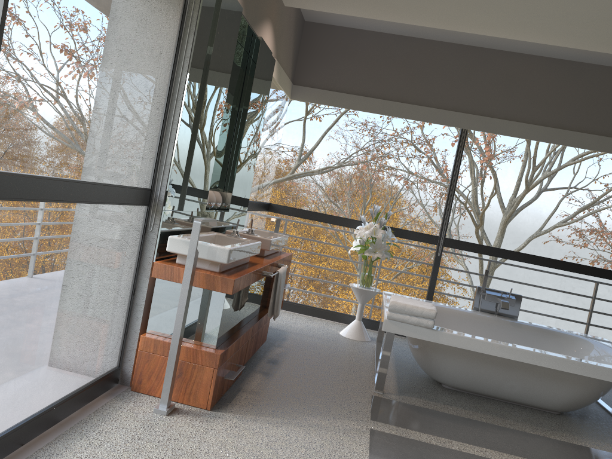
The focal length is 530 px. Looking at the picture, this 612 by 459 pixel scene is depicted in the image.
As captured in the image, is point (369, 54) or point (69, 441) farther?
point (369, 54)

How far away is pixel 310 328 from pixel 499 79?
3.06m

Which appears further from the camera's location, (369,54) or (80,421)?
(369,54)

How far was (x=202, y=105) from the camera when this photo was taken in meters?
3.05

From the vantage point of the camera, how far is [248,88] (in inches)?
156

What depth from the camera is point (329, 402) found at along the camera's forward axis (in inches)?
127

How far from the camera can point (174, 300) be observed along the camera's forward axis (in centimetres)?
286

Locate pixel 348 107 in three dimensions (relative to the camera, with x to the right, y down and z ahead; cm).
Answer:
(43, -119, 542)

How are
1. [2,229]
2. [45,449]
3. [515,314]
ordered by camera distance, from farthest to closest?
[2,229] > [515,314] > [45,449]

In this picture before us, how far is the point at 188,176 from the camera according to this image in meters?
3.06

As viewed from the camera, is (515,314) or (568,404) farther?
(515,314)

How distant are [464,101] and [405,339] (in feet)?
8.03

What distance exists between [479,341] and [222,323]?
1.72 metres

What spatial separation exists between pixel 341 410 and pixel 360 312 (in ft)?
6.30

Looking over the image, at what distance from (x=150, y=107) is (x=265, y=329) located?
2.84 m

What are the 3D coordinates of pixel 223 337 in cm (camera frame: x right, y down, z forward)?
(-46, 63, 295)

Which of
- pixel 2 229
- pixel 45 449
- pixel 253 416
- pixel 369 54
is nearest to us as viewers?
pixel 45 449

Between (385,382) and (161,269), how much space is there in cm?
191

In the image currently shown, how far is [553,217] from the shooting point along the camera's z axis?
6770 mm

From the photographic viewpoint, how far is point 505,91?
5218 mm

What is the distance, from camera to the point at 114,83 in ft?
17.8

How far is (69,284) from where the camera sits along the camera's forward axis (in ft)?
16.4

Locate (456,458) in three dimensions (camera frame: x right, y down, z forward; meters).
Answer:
(0.79, 1.23, 2.79)
